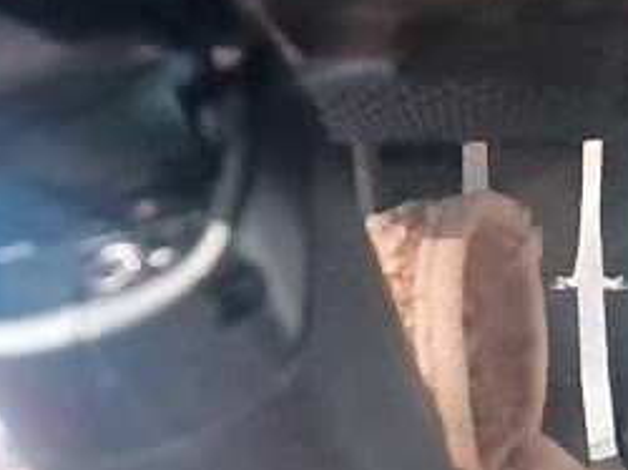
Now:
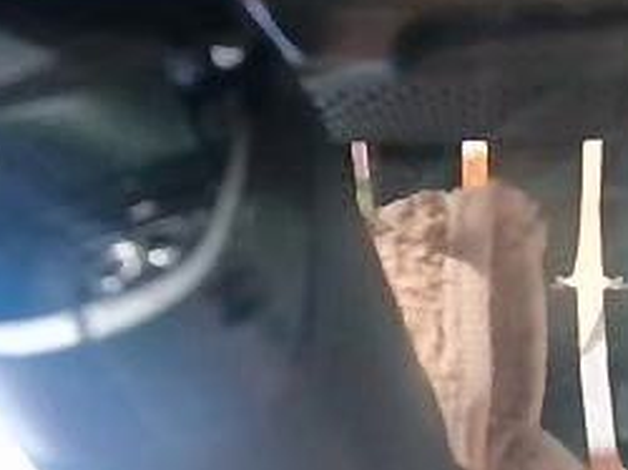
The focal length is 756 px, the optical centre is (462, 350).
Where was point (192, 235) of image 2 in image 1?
moved
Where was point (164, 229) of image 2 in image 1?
moved
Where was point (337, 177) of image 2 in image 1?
on the gripper
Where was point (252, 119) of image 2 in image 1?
on the gripper
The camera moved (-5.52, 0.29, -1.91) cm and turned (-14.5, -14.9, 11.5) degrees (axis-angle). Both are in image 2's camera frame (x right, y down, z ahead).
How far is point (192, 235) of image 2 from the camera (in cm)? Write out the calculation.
Match in image 1: it moved, so can't triangulate
Depth ≈ 6.3 cm
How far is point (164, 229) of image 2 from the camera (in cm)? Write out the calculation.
Match in image 1: it moved, so can't triangulate
Depth ≈ 6.3 cm
